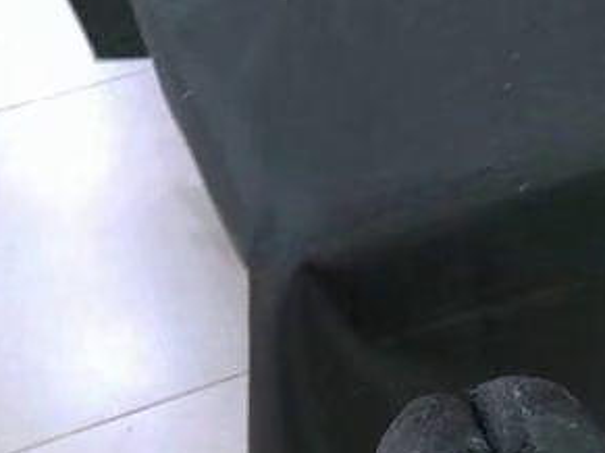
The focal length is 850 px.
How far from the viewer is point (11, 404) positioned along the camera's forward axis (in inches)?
38.33

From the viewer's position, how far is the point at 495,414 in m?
0.080

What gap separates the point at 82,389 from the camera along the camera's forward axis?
3.185 feet

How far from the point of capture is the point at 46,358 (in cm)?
100.5

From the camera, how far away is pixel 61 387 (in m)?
0.977
